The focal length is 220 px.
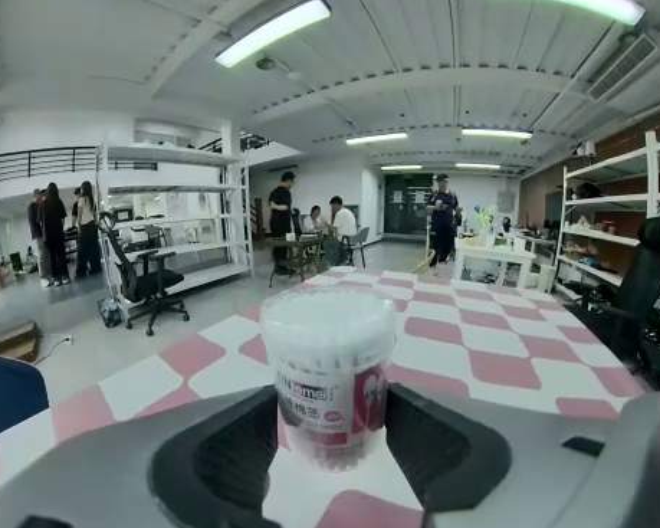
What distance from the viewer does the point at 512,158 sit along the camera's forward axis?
192.01 inches

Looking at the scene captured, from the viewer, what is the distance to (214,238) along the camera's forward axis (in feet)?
17.780

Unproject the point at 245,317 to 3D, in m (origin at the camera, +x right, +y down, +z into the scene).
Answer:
(-0.138, 0.085, 0.330)

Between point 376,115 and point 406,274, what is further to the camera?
point 376,115

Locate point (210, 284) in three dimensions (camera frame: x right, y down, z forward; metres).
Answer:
(-1.832, 0.286, 3.083)

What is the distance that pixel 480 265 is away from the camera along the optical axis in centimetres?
335.7

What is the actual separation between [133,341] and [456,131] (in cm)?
624.3

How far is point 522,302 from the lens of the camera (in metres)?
0.366

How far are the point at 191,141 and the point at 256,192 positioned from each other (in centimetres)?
320.9

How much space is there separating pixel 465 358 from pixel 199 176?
6.665 meters

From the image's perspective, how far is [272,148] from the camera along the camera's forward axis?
5.733m

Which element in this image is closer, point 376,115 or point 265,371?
point 265,371

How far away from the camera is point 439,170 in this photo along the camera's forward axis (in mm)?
5784

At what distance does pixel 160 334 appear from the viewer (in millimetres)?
1633

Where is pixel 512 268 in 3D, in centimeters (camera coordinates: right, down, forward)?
(443.2, 1.9, 435.5)

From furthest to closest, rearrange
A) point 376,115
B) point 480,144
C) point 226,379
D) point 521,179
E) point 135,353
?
point 521,179 > point 480,144 > point 376,115 > point 135,353 > point 226,379

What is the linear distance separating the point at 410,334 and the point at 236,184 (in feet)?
12.570

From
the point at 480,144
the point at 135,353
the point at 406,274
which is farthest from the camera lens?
the point at 480,144

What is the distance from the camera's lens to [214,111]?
9.653ft

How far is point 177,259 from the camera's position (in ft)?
11.938

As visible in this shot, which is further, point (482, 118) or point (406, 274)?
point (482, 118)

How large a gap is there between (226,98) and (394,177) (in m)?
4.653

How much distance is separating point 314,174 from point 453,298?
6227 millimetres
